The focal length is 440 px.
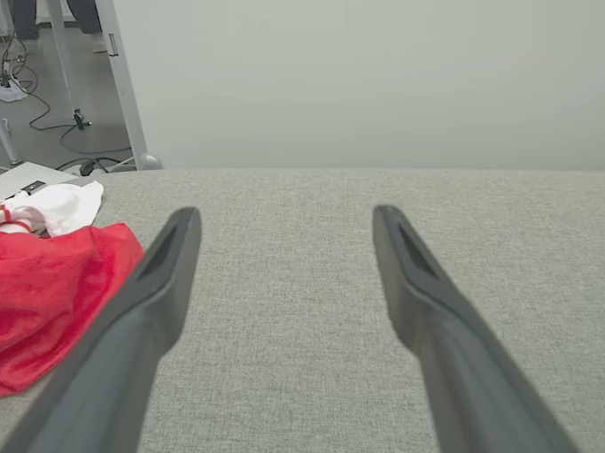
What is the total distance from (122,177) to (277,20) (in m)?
0.288

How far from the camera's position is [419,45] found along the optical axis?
0.547 metres

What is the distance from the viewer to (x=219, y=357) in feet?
0.837

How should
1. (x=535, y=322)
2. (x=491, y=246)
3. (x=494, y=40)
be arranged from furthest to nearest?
1. (x=494, y=40)
2. (x=491, y=246)
3. (x=535, y=322)

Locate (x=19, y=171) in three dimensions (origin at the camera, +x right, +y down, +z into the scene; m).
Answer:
(-0.551, -0.107, 0.788)

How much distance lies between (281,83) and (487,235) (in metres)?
0.371

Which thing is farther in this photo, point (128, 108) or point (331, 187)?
point (128, 108)

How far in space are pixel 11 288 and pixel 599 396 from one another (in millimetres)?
311

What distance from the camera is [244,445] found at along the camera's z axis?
0.716 feet

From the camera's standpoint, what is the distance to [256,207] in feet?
1.232

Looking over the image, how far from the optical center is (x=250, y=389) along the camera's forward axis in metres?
0.240

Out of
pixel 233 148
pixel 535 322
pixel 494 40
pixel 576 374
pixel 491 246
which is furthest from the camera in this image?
pixel 233 148

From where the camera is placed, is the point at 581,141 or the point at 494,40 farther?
the point at 581,141

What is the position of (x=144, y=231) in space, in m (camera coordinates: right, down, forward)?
(-0.131, 0.004, 0.351)

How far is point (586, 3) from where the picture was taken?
0.501 m

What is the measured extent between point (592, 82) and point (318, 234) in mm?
458

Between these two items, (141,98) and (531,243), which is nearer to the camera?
(531,243)

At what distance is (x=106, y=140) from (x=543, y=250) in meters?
1.205

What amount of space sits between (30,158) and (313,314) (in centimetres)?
117.0

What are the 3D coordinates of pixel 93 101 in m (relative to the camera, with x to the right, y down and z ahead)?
(-0.761, -0.456, 1.480)

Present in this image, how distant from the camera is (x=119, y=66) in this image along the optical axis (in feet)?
1.981

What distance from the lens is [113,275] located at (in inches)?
10.97

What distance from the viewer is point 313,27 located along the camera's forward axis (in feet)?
1.786
